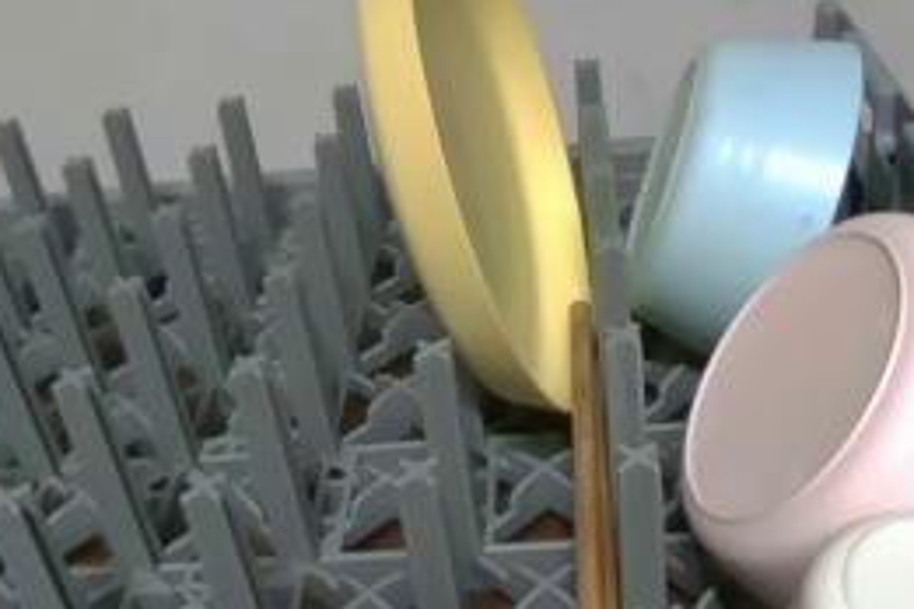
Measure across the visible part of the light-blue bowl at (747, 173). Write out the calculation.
Physical span ≈ 10.1 cm
Edge pixels: (698, 348), (789, 43)
Apparent span = sqrt((789 - 698)^2 + (348 - 43)^2) = 318 px
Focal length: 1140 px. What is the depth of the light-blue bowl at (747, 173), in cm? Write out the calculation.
Depth = focal length * physical span / apparent span = 1140 * 10.1 / 318 = 36.2 cm
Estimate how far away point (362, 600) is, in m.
0.34
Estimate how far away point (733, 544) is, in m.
0.27
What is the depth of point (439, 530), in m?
0.28
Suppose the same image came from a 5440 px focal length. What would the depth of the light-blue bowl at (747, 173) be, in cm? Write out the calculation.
Depth = focal length * physical span / apparent span = 5440 * 10.1 / 318 = 172.8 cm
